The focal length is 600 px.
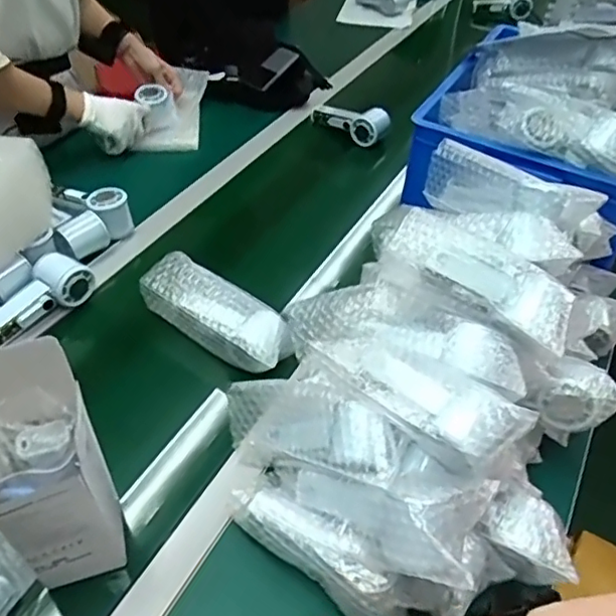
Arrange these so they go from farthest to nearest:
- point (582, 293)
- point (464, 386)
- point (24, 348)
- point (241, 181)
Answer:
1. point (241, 181)
2. point (582, 293)
3. point (464, 386)
4. point (24, 348)

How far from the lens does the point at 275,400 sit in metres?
0.61

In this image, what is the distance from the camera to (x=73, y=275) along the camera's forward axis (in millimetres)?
768

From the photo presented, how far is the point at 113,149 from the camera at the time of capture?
3.441ft

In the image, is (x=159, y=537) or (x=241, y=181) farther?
(x=241, y=181)

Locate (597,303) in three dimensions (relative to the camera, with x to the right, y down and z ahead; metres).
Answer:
(0.354, -0.006, 0.740)

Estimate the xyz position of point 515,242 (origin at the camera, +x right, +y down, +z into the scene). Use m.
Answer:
(0.216, -0.068, 0.627)

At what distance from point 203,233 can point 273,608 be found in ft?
4.91

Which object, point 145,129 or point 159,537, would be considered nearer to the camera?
point 159,537

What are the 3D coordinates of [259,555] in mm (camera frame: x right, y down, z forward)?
(-46, 235, 575)

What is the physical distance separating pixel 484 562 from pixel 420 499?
124 mm

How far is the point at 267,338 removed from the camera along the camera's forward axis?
70.3 centimetres

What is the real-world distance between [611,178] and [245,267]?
1.36 metres

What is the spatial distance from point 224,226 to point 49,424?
4.861ft

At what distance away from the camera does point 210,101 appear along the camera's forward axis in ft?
4.04

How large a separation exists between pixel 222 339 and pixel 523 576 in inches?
15.74

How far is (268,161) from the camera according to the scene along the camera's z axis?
171.4cm

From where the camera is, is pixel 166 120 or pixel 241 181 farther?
pixel 241 181

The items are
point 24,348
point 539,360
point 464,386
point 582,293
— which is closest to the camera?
point 24,348

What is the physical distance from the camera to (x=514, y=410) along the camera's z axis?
48.0cm

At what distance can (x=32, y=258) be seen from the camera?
793 mm

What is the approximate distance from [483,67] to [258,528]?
2.761ft

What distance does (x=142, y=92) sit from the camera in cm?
108.9
